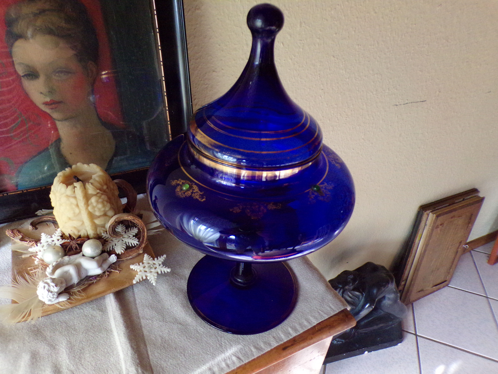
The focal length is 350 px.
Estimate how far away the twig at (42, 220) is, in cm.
41.2
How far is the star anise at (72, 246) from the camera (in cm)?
38.1
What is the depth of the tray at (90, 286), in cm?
39.0
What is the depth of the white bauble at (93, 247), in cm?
37.2
